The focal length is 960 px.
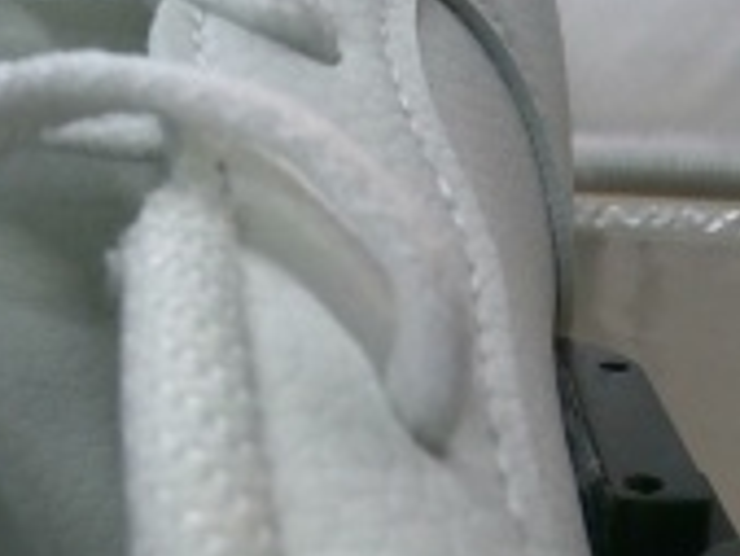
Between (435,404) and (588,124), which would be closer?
(435,404)

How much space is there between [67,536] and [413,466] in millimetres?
46

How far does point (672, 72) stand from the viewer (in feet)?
0.787

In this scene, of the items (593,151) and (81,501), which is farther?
(593,151)

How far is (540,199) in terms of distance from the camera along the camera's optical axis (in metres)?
0.113

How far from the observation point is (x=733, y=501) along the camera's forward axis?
35.4cm

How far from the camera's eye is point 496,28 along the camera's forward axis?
0.350ft

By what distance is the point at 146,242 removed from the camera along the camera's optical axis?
0.239ft

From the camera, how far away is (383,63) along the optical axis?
90 mm

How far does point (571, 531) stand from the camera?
0.074 m

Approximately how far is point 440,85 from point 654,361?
37.1cm

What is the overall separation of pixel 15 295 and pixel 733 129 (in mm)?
157

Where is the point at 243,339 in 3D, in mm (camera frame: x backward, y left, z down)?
(-68, 9, 4)

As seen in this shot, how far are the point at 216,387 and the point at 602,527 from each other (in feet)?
0.122

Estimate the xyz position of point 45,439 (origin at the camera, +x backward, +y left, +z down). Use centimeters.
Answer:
(-9.7, 3.2, 1.6)

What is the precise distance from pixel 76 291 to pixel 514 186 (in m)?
0.045

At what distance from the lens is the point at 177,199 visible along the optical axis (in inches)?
2.96

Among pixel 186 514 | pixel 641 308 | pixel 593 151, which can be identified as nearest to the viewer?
pixel 186 514

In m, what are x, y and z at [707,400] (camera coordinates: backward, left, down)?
(-0.403, -0.148, 0.054)

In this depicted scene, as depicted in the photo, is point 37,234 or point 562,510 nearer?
point 562,510

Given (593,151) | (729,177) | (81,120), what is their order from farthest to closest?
(593,151), (729,177), (81,120)

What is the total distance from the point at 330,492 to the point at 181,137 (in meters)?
0.033

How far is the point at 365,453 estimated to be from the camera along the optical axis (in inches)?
2.55
